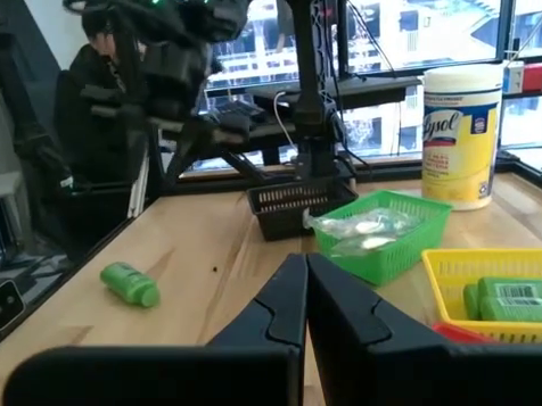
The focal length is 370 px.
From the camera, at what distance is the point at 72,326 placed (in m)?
0.412

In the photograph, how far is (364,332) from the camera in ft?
0.200

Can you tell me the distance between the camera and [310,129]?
712 millimetres

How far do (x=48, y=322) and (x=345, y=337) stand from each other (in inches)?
18.31

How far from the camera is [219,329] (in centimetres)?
38.2

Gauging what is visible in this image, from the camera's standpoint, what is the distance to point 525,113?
10.930 feet

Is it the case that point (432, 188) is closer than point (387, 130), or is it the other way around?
point (432, 188)

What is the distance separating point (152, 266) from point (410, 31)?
141.18 inches

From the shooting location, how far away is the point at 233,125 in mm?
437

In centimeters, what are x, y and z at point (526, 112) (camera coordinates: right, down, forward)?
(233.1, -83.1, 332.8)

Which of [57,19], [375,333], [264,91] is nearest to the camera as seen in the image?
[375,333]

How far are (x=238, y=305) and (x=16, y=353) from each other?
232 mm

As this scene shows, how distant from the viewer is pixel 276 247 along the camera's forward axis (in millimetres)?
546

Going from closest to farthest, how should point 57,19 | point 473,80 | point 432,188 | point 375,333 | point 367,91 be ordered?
point 375,333 → point 473,80 → point 432,188 → point 367,91 → point 57,19

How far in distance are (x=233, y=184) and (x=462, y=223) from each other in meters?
0.463

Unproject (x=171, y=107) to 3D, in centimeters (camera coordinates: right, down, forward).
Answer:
(-11.2, -10.7, 41.5)

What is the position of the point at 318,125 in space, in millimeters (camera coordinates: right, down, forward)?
(89, -146, 701)

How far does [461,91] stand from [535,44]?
145.58 inches

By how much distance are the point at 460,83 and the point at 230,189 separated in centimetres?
48.8

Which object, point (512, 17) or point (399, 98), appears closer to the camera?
point (399, 98)

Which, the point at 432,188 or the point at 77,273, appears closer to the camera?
the point at 77,273

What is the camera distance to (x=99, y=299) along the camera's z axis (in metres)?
0.460

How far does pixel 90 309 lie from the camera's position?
1.445 feet
